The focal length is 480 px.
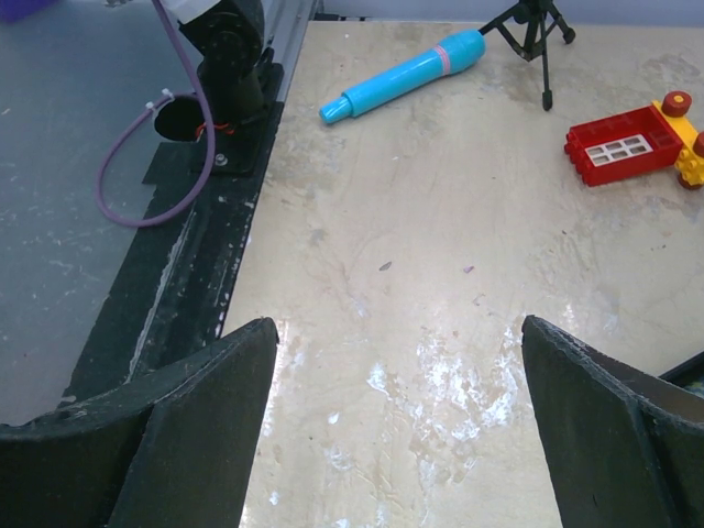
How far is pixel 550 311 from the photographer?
412 mm

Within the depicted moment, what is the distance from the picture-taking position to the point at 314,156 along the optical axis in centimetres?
55.1

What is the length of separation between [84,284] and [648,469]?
1.625 feet

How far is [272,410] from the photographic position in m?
0.390

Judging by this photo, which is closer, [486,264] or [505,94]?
[486,264]

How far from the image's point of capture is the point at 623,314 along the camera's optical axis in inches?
15.89

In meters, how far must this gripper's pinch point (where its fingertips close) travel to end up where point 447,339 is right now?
0.273

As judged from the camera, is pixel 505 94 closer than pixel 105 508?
No

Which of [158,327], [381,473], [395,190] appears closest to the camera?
[381,473]

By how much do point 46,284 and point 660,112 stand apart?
64.3cm

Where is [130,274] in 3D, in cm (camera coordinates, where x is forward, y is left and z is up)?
(47.1, 20.6, -1.0)

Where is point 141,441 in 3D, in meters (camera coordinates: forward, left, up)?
(0.073, 0.031, -0.026)

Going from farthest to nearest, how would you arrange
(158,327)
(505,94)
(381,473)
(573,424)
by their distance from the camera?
(505,94), (158,327), (381,473), (573,424)

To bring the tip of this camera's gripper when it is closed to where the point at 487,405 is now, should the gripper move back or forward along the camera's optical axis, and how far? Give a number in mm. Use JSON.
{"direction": "forward", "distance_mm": 225}

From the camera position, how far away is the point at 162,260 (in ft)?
1.568

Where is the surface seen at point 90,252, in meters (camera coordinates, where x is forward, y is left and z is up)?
(0.490, 0.252, 0.011)

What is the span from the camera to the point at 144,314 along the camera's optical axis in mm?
445

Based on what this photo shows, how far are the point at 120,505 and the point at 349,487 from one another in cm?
31.2

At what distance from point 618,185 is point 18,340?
597mm

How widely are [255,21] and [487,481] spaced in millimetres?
470

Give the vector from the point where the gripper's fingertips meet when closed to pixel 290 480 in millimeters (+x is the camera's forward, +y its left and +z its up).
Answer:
(211, 58, -133)

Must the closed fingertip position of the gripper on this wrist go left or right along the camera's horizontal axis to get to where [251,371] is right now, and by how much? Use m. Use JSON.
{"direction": "left", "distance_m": 0.039}

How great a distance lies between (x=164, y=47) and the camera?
686 mm

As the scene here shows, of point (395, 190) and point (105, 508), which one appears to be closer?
point (105, 508)

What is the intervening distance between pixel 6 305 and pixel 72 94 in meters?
0.312

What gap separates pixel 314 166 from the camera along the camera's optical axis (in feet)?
1.779

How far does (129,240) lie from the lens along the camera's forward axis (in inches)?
19.48
